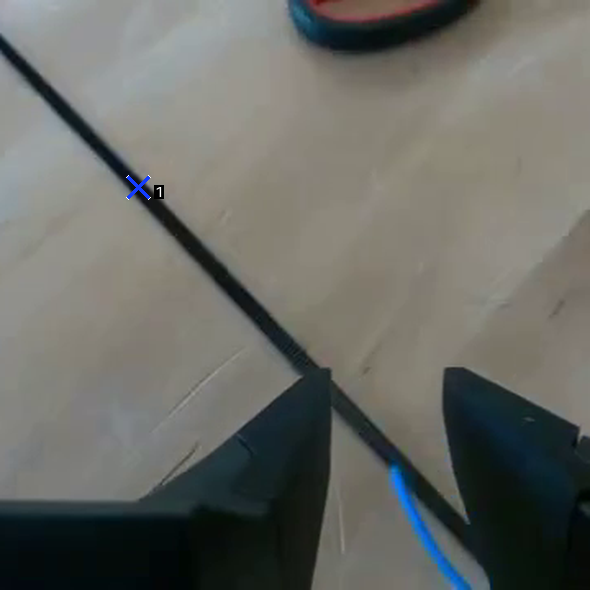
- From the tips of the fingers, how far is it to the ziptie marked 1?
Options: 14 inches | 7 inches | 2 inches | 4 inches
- 4 inches
